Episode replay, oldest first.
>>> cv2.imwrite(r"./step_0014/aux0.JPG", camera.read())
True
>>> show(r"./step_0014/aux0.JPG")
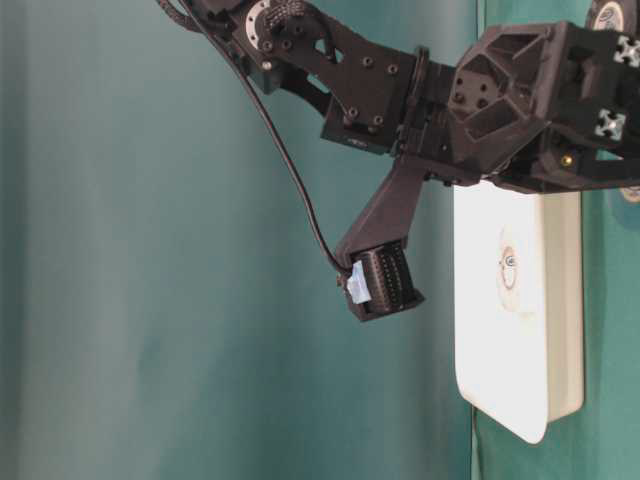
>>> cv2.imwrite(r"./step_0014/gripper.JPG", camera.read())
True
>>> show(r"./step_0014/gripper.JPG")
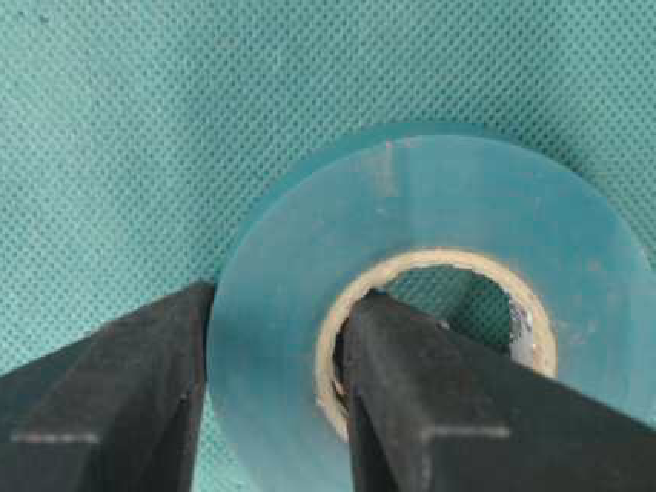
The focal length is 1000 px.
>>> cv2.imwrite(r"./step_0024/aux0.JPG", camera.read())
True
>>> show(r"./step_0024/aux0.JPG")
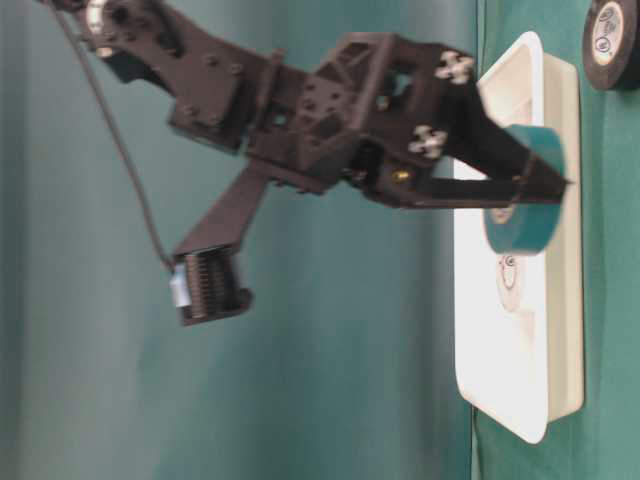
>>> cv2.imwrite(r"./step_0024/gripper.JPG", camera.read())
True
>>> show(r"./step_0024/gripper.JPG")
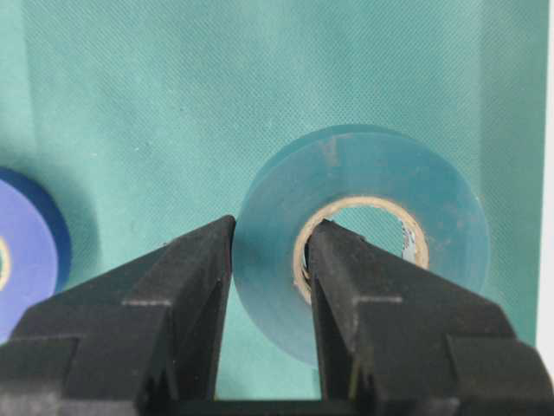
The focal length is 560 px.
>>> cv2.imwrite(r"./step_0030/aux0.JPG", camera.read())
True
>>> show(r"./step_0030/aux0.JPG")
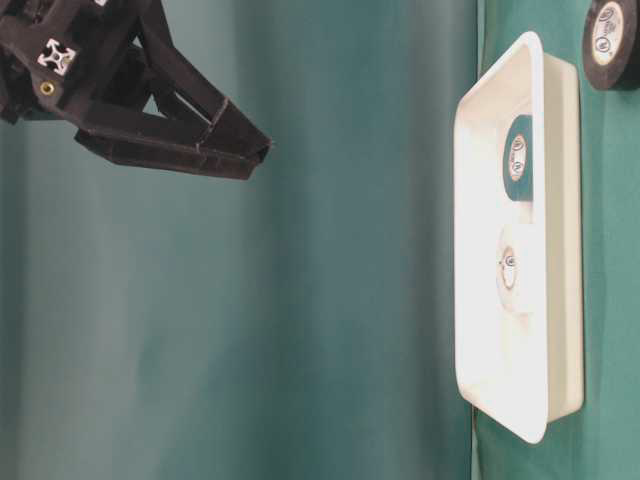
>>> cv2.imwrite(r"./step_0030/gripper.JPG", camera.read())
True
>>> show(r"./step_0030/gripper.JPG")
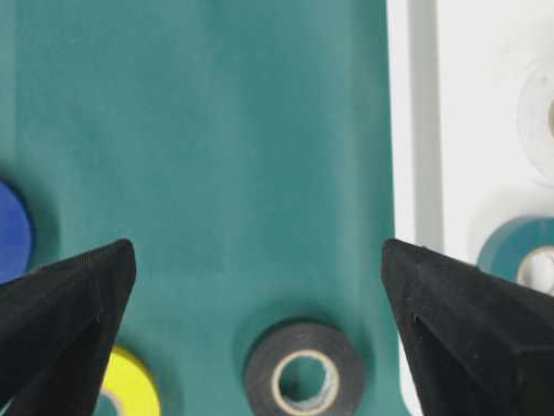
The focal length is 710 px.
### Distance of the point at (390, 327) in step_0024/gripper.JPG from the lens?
3.3 in

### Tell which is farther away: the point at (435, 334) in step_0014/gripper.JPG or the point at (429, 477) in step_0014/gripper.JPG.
the point at (435, 334) in step_0014/gripper.JPG

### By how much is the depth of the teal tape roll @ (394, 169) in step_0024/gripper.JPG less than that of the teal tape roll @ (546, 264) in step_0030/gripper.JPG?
10.6 in

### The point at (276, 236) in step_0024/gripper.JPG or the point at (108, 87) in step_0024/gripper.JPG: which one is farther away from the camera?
the point at (108, 87) in step_0024/gripper.JPG

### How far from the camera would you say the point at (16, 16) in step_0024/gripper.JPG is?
8.5 in

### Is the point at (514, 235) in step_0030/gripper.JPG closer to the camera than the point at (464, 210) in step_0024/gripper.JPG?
no

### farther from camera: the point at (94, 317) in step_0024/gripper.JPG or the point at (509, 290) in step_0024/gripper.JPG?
the point at (509, 290) in step_0024/gripper.JPG

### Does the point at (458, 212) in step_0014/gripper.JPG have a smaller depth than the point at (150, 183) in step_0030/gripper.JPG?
yes

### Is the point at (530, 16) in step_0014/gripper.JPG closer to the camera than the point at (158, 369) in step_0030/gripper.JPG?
yes

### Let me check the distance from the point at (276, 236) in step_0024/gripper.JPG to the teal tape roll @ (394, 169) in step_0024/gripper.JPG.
1.4 in

